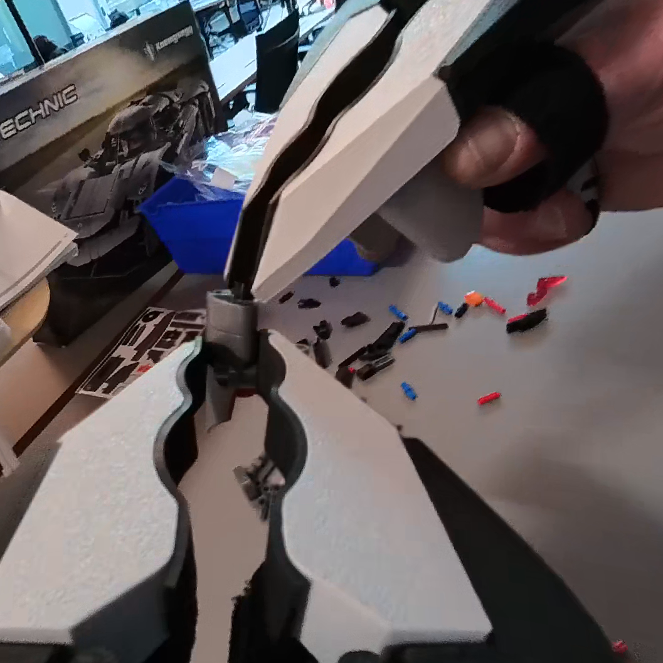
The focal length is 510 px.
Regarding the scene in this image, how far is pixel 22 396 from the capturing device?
0.519m

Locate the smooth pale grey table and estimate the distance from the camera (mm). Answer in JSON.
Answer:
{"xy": [606, 475], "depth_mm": 326}

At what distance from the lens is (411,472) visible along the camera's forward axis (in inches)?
3.51

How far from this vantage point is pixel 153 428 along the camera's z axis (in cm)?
9.0

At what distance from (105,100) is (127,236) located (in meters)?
0.154

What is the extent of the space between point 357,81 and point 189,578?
0.913ft

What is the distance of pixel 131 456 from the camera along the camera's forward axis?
0.271 ft

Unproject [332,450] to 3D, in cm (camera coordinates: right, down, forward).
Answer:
(-0.1, 2.2, 9.2)

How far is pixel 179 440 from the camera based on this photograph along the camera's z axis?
0.316ft

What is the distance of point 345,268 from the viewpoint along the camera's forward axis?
1.829 feet

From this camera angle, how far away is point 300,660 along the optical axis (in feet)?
0.804

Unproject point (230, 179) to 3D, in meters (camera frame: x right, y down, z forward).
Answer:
(-0.118, -0.163, 0.569)

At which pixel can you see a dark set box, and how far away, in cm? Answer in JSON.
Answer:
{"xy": [98, 129], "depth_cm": 58.0}

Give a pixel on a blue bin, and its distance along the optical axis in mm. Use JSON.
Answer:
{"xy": [196, 227], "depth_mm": 588}

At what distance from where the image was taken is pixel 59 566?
0.061 meters
